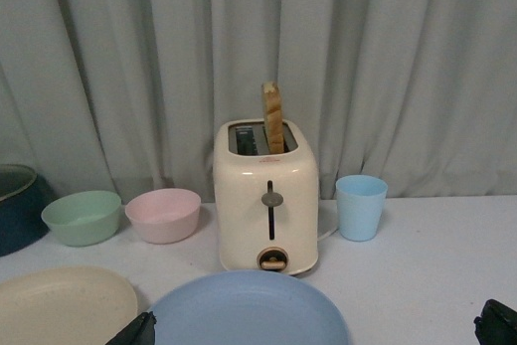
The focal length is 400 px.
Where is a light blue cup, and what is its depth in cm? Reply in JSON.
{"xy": [353, 203], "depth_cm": 57.6}
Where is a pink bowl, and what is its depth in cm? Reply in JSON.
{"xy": [170, 205], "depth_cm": 68.1}
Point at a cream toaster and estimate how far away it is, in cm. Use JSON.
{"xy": [266, 193], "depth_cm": 44.9}
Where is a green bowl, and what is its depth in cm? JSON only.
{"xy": [84, 225], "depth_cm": 58.5}
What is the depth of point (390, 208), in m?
0.71
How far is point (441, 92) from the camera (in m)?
0.63
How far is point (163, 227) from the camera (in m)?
0.59
